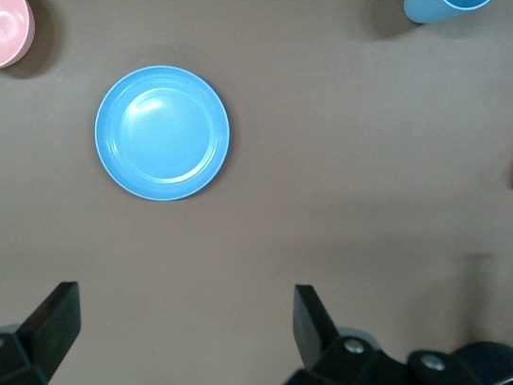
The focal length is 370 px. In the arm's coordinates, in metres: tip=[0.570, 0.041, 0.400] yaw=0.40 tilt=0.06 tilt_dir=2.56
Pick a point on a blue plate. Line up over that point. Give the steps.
Blue plate: at (162, 131)
Going straight down, the gripper lands at: (213, 181)
Offset right in the image ≈ -0.075 m
Offset up in the image ≈ 0.079 m
Image right, in the arm's axes = (cos(yaw), sin(yaw)) = (cos(0.40), sin(0.40)) = (0.921, 0.389)
Image up, in the arm's axes = (-sin(yaw), cos(yaw)) = (-0.389, 0.921)
Move = offset right × image right + offset up × image up = -0.075 × (0.921, 0.389) + 0.079 × (-0.389, 0.921) = (-0.100, 0.044) m
Target = tip + move = (0.570, 0.041) + (-0.100, 0.044) = (0.470, 0.085) m
Distance to move = √((-0.100)² + 0.044²) = 0.109 m
Lined up already (within 0.02 m)? 0.109 ≥ 0.02, so no
